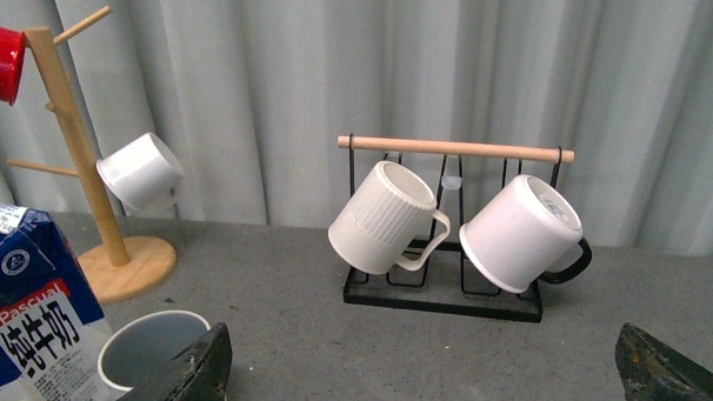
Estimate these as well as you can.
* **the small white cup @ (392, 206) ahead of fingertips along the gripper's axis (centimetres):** 33.1
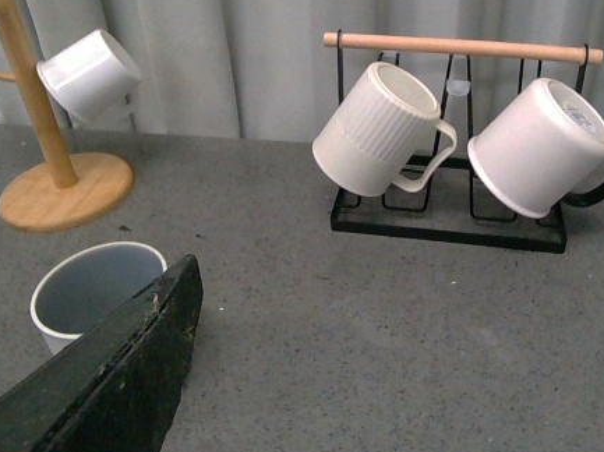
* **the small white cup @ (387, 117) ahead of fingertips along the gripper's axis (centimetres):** 33.1
